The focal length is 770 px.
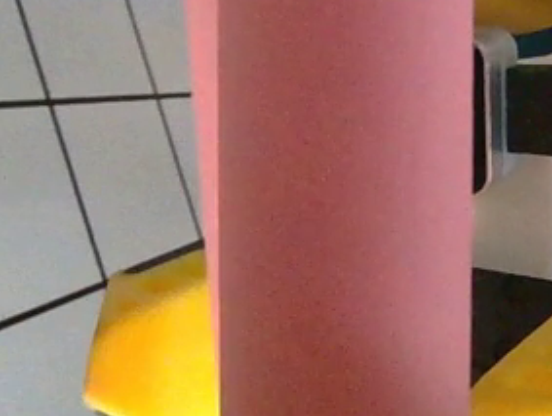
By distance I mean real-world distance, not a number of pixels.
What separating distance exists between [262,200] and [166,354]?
124 mm

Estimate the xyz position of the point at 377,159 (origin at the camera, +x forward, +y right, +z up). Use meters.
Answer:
(0.055, 0.007, 0.004)

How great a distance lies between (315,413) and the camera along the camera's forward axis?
0.06m

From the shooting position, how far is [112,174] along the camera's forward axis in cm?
44.3

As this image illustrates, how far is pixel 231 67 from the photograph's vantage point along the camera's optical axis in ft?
0.19

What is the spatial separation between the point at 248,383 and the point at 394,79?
2.5cm

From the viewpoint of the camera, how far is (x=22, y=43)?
407mm

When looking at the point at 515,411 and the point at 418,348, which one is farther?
the point at 515,411

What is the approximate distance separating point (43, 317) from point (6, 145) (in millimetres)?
84

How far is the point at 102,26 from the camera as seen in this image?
472 millimetres

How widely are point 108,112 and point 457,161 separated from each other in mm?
416

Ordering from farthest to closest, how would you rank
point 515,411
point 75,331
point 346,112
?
1. point 75,331
2. point 515,411
3. point 346,112

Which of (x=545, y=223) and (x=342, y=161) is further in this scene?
(x=545, y=223)

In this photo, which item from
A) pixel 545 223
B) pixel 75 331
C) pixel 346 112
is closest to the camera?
pixel 346 112

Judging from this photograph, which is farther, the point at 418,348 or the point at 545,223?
the point at 545,223

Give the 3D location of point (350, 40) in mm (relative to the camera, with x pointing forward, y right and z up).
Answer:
(54, 5, 12)

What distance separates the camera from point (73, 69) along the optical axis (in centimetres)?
43.8

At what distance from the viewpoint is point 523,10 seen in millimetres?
642

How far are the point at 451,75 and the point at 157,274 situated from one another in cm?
14.3

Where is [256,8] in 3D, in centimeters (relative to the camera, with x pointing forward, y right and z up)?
(5.6, -0.1, 1.5)

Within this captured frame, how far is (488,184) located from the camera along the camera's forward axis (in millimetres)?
199

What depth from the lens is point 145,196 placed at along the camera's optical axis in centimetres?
46.6

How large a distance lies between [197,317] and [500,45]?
101 mm
